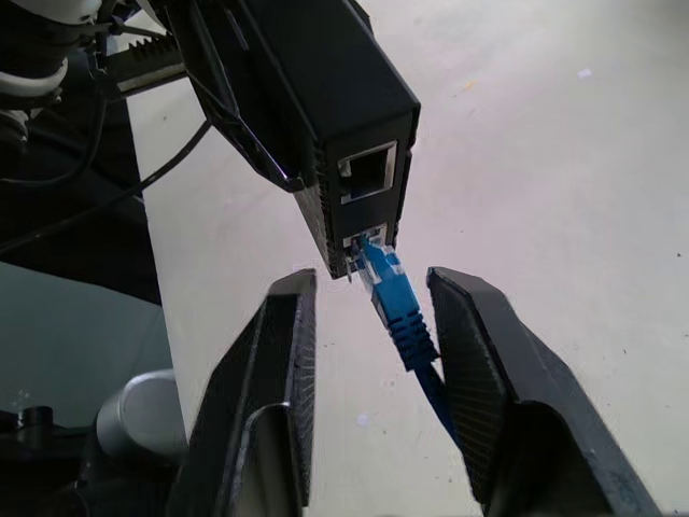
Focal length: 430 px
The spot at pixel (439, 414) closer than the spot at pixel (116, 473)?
yes

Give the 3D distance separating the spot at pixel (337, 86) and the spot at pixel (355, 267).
2.0 in

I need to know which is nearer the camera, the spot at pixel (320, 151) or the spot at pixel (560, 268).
the spot at pixel (320, 151)

